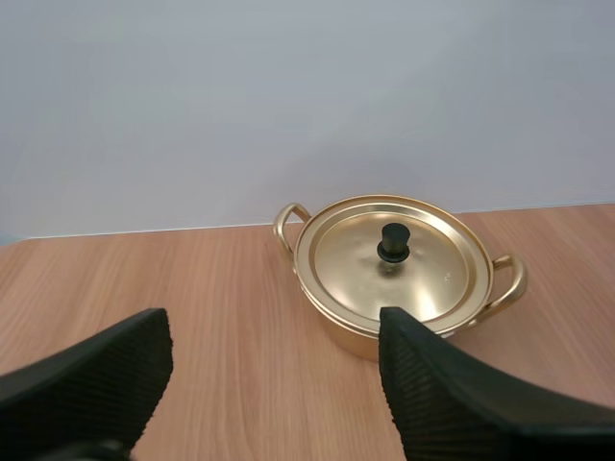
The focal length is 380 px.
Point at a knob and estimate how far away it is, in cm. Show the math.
Position in the image: (393, 243)
Edges: (393, 223), (393, 263)
Apparent size = 263 - 223 = 40 px
Physical size ≈ 3.4 cm
Depth = focal length * physical size / apparent size = 380 * 3.4 / 40 = 32.3 cm
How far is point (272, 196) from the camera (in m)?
0.448
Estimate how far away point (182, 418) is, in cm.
29.9
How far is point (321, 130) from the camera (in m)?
0.395
